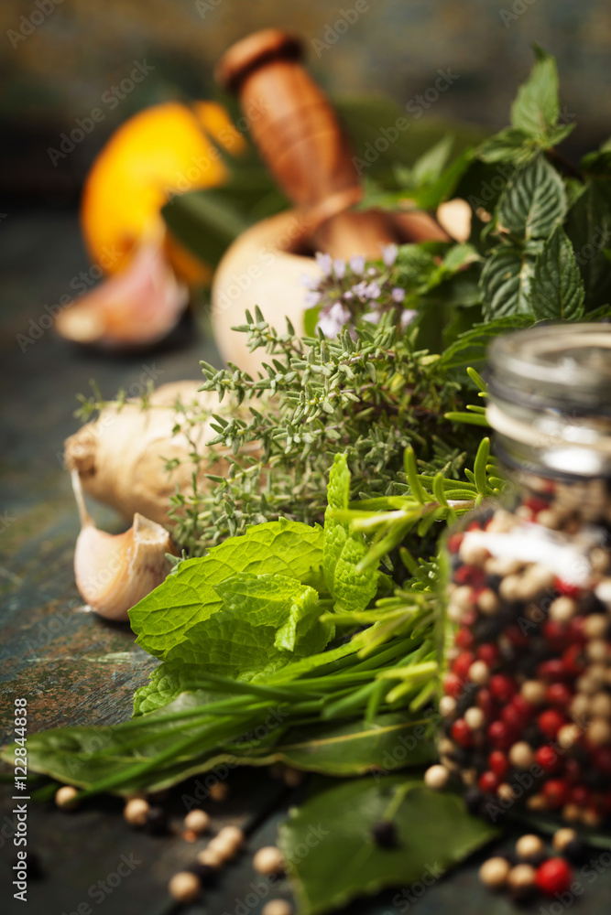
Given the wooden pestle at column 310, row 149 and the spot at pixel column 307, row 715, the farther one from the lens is the wooden pestle at column 310, row 149.
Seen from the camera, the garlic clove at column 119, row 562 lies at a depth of 30.7 cm.
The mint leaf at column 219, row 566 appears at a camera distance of 27.4 cm.
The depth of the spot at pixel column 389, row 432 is 29.1 cm.
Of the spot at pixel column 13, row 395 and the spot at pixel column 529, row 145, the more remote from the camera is the spot at pixel column 13, row 395.
